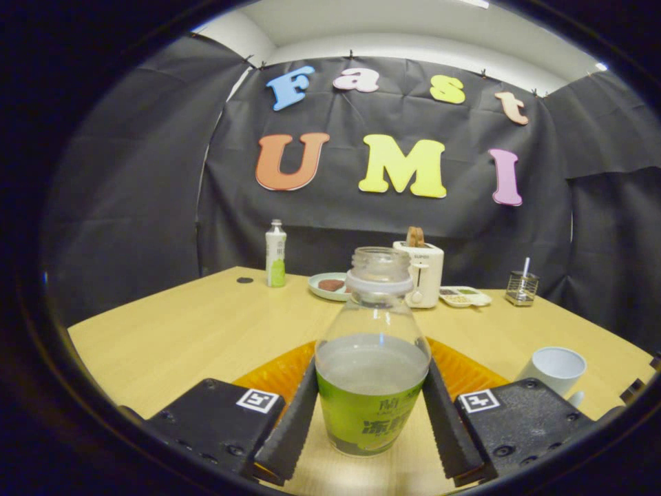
How far from the camera would you say the small black disc at [244, 279] is?
68.2 cm

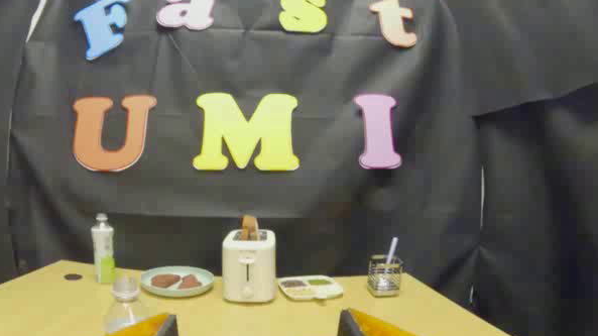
How far from the camera would you say the cream toaster at [249, 265] is?
69.7 cm

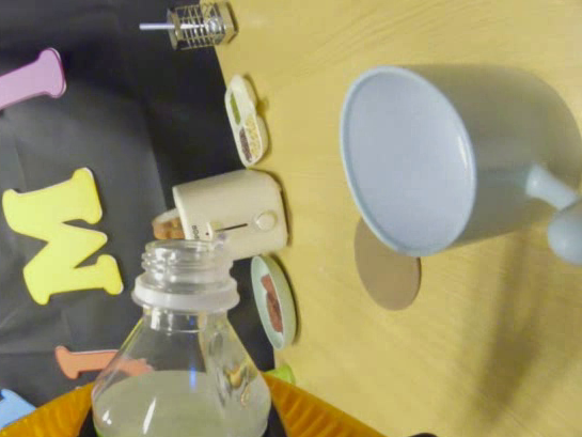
How far from the camera would you say the pale blue-grey cup at [455, 158] is?
10.0 cm

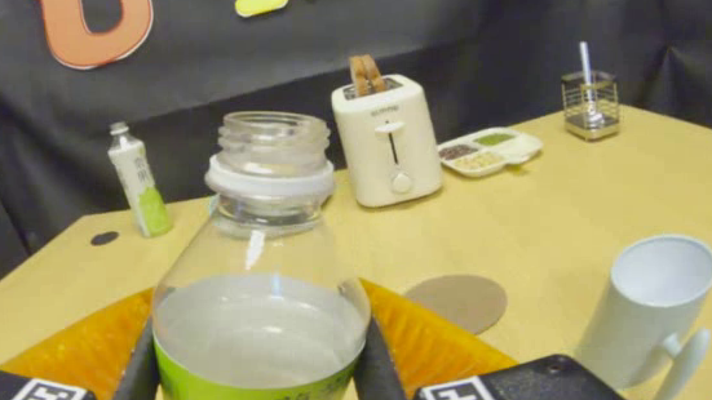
How far from the camera would you say the round brown coaster at [458, 301] is?
35.0 cm

